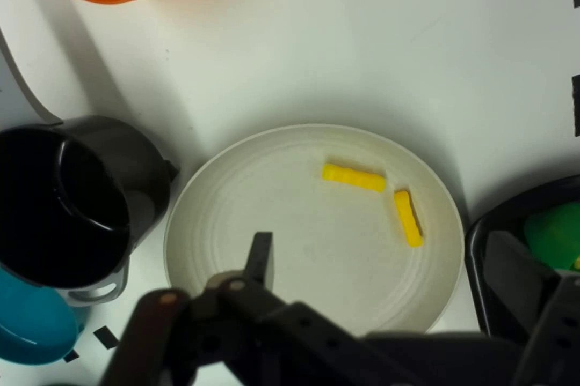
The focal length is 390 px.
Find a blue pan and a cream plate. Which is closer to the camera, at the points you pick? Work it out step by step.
Blue pan: pixel (16, 316), depth ~ 39.4 cm
Cream plate: pixel (289, 225), depth ~ 34.8 cm
Depths: 34.8 < 39.4
Closer: cream plate
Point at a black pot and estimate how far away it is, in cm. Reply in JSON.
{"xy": [113, 141], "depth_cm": 27.1}
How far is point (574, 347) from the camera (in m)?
0.083
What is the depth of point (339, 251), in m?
0.357
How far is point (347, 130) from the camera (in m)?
0.287
